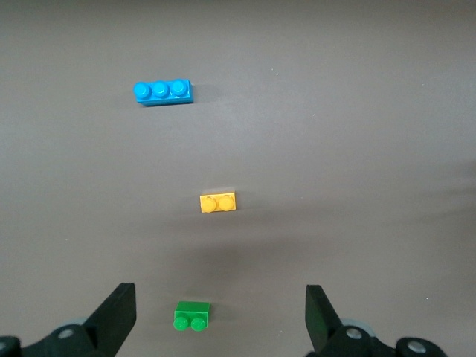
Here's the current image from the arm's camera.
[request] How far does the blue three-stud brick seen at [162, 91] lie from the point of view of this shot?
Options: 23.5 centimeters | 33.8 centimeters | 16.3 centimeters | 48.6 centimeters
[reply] 48.6 centimeters
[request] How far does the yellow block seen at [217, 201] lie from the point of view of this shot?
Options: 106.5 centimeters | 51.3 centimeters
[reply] 51.3 centimeters
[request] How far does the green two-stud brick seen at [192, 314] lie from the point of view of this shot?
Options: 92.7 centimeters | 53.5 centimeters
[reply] 53.5 centimeters
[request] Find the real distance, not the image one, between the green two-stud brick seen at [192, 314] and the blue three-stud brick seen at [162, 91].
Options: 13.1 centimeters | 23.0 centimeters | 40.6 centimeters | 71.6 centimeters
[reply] 40.6 centimeters
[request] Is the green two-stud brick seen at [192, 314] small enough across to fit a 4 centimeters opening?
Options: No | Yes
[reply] No
